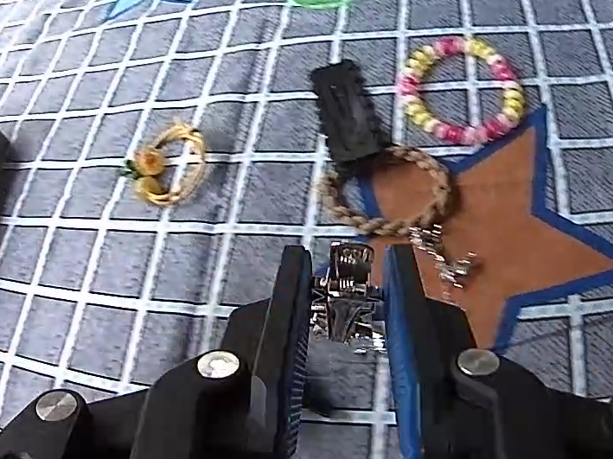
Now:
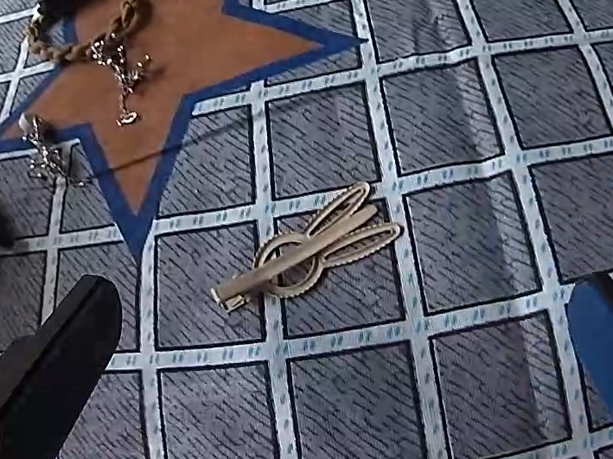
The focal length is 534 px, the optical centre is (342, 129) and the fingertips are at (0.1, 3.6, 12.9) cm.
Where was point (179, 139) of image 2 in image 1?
[506, 340]
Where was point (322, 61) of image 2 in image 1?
out of view
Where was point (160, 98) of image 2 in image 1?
[485, 296]
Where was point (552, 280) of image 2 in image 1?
out of view
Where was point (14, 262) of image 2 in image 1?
[332, 429]
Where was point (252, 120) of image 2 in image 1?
[570, 330]
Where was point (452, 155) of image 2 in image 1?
out of view
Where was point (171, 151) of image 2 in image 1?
[500, 349]
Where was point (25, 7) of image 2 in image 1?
[302, 149]
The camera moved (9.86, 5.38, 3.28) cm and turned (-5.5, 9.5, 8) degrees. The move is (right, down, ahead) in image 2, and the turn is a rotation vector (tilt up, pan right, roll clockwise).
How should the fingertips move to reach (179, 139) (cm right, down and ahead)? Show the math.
In image 1: (506, 340)
Lens distortion: too large to triangulate
Depth by eye ≈ 17.8 cm
Right of the camera ≈ -5.6 cm
Down from the camera ≈ 0.3 cm
Offset = (right, down, depth) − fingertips = (-5.6, 0.3, 17.8) − (0.1, 3.6, 12.9) = (-5.7, -3.3, 4.9) cm
Between the fingers? no
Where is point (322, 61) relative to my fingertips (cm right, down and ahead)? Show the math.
In image 1: out of view, so can't triangulate
Depth by eye ≈ 18.5 cm
Right of the camera = (x − centre x) × depth ÷ focal length = (322 − 342) × 18.5 ÷ 534 = -0.7 cm
Down from the camera = (y − centre y) × depth ÷ focal length = (61 − 129) × 18.5 ÷ 534 = -2.4 cm
Offset = (right, down, depth) − fingertips = (-0.7, -2.4, 18.5) − (0.1, 3.6, 12.9) = (-0.8, -6.0, 5.6) cm
Between the fingers? no
